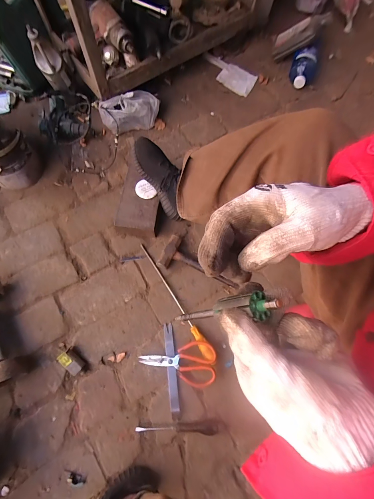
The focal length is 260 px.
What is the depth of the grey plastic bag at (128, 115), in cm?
88.3
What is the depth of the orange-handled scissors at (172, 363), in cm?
66.5
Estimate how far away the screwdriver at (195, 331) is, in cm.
71.7
